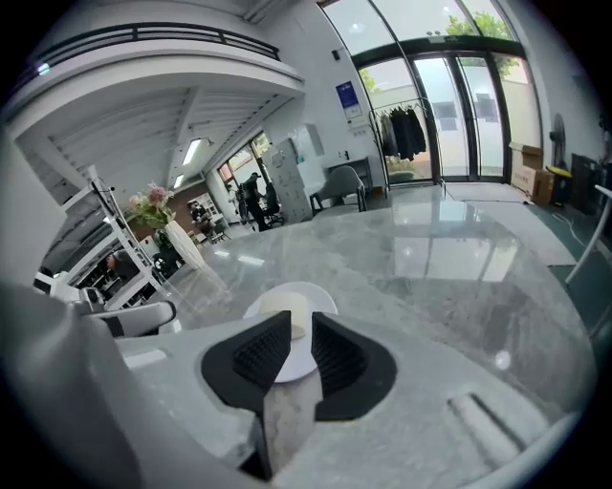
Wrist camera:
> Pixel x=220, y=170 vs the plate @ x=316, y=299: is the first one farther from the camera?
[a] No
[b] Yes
[b]
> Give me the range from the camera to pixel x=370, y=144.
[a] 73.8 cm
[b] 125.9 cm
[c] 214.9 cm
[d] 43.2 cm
[c]
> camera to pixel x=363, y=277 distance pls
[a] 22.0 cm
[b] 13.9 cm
[a]
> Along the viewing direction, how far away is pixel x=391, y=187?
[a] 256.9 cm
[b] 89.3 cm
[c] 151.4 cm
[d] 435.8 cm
[a]
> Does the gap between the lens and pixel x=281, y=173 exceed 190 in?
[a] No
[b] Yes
[a]
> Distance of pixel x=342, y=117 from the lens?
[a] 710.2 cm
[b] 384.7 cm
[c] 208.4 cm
[c]
